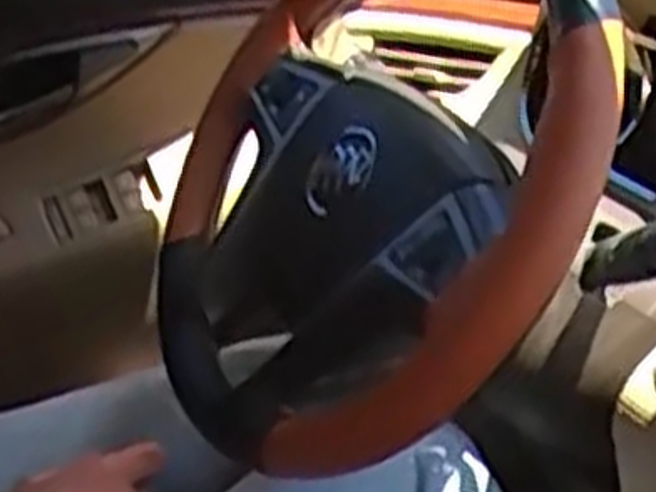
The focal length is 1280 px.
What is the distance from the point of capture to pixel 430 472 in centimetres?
82.5

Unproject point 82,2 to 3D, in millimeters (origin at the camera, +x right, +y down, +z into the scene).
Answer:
(-187, -186, 957)

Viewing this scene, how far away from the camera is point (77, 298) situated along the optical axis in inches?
42.42

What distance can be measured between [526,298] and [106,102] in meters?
0.56

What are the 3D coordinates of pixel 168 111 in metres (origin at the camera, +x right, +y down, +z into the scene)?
(-0.144, -0.121, 1.140)

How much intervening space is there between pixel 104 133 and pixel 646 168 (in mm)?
461

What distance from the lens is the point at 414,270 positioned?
703mm

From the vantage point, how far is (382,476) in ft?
2.62

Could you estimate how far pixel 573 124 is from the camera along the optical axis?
25.74 inches

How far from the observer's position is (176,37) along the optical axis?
1.08 m

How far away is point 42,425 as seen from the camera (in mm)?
919

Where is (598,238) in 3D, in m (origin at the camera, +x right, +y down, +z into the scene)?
(0.162, -0.005, 0.787)

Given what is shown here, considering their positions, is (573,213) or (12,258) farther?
(12,258)

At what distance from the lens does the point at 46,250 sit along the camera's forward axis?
1.07 m

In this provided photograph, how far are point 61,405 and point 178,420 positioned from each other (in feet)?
0.31

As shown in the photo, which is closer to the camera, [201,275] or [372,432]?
[372,432]

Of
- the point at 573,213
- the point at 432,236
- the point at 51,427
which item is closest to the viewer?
the point at 573,213

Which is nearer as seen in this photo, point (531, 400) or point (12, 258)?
point (531, 400)

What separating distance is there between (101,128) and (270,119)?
0.947ft

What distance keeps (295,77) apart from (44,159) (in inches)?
11.84

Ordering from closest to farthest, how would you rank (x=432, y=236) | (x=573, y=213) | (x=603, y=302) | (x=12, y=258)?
(x=573, y=213)
(x=432, y=236)
(x=603, y=302)
(x=12, y=258)

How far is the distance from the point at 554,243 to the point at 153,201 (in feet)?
1.76

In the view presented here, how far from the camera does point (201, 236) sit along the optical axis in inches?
34.89
